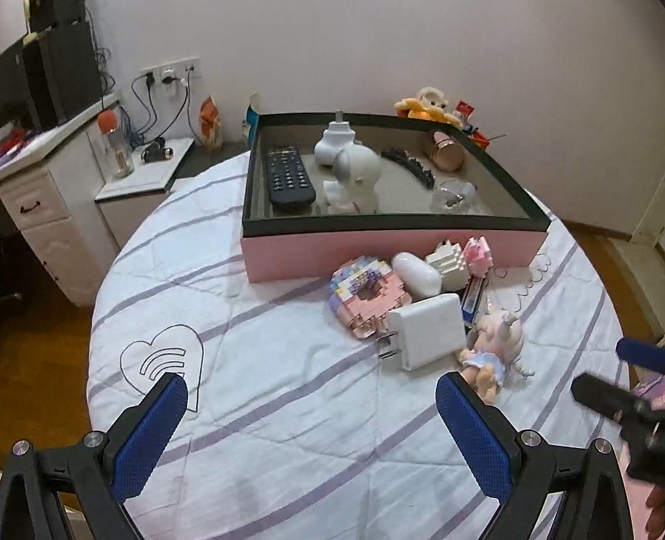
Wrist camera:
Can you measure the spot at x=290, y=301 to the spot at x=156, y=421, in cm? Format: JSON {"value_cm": 14.9}
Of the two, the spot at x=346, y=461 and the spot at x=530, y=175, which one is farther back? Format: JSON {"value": "spot at x=530, y=175"}
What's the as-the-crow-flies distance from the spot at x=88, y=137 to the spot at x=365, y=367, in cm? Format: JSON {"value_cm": 112.0}
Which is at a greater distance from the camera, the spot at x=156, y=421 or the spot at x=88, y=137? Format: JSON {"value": "spot at x=88, y=137"}
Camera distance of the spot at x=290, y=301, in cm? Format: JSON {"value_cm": 22.1}
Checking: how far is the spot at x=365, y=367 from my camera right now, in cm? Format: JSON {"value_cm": 18.9}
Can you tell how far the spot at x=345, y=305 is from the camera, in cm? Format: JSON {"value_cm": 20.1}
